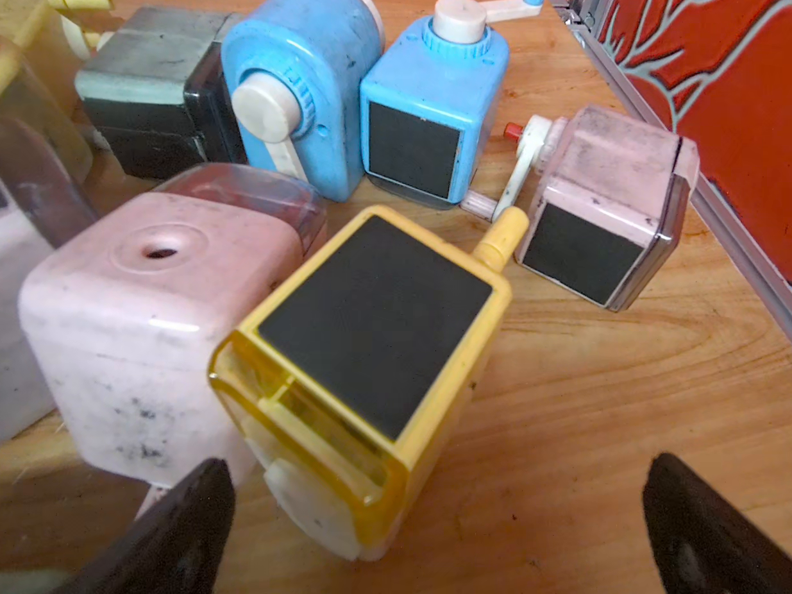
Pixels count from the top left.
Distance between end-effector fingertips and the pink pencil sharpener at (140,296)? Measure in cm.
=> 7.9
